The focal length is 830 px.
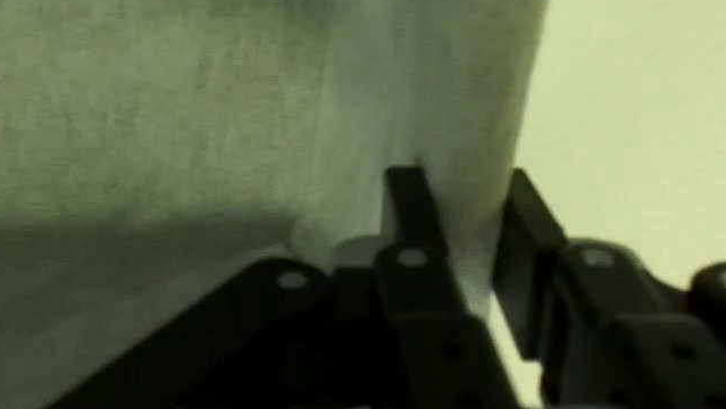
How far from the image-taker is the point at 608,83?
332mm

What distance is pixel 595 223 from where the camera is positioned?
334mm

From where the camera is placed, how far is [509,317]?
0.162 metres

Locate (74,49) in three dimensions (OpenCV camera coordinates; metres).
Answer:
(-0.075, -0.040, 0.210)

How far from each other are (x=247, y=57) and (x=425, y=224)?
97mm

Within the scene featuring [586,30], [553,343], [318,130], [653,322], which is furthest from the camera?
[586,30]

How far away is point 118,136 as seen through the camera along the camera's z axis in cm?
22.5

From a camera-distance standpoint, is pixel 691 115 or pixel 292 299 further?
pixel 691 115

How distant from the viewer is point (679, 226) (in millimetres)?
346

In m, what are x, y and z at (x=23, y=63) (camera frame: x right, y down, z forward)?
(-0.088, -0.037, 0.209)

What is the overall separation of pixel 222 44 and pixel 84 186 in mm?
57

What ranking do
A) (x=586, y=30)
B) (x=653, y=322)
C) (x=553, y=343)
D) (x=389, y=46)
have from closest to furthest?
(x=653, y=322) → (x=553, y=343) → (x=389, y=46) → (x=586, y=30)

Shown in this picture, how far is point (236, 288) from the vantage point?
0.118 metres

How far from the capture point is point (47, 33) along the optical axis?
0.206 m

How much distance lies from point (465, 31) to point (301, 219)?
0.115 metres

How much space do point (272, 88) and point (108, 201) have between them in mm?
57

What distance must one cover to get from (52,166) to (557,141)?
19.0 cm

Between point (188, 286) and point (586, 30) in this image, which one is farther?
point (586, 30)

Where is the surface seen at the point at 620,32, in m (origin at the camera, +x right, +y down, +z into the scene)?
(0.101, -0.068, 0.332)

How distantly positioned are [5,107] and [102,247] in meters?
0.049

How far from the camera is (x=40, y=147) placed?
221mm

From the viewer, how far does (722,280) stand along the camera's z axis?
127 millimetres

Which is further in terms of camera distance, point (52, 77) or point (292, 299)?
point (52, 77)
